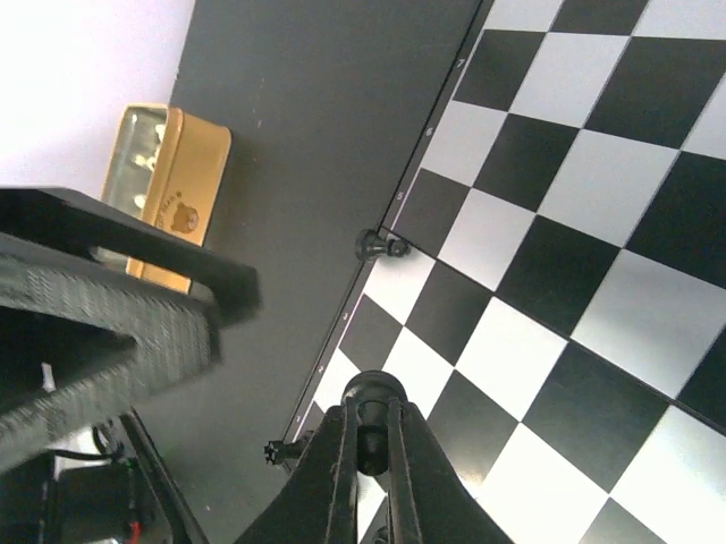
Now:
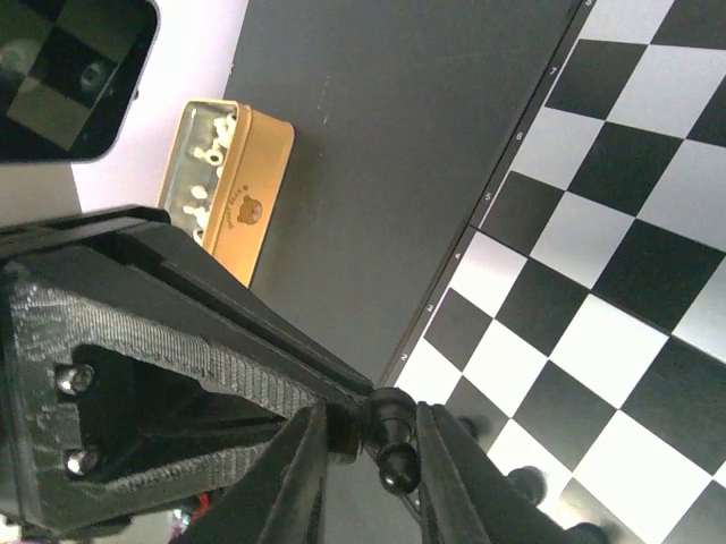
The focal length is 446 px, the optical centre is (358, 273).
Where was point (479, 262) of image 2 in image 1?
[390, 266]
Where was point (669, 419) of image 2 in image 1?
[568, 432]
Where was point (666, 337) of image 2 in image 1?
[565, 342]
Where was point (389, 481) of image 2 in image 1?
moved
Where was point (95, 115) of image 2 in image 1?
moved
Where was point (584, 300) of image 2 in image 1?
[488, 304]
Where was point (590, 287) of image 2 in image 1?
[493, 289]
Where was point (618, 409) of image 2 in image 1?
[520, 422]
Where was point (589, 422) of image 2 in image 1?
[492, 436]
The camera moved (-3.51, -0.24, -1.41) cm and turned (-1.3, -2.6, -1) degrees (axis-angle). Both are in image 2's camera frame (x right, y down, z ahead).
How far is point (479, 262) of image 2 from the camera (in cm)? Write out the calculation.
In image 1: (390, 266)
Lens distortion: small
Without the rotation = (390, 266) rotated by (1.3, 2.6, 1) degrees = (411, 257)
Disparity in x = 411 − 479 = -68 px
Pixels from centre = 411 − 358 = 53 px
Depth = (focal length × move right − pixels from centre × move ahead) ÷ disparity = (446 × (-3.51) − 53 × (-1.41)) ÷ (-68) = (-1565.46 − (-74.73)) ÷ (-68) = -1490.73 ÷ (-68) = 21.9 cm
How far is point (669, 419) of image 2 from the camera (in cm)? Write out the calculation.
In image 1: (568, 432)
Lens distortion: small
Without the rotation = (568, 432) rotated by (1.3, 2.6, 1) degrees = (589, 428)
Disparity in x = 589 − 669 = -80 px
Pixels from centre = 589 − 358 = 231 px
Depth = (focal length × move right − pixels from centre × move ahead) ÷ disparity = (446 × (-3.51) − 231 × (-1.41)) ÷ (-80) = (-1565.46 − (-325.71)) ÷ (-80) = -1239.75 ÷ (-80) = 15.5 cm
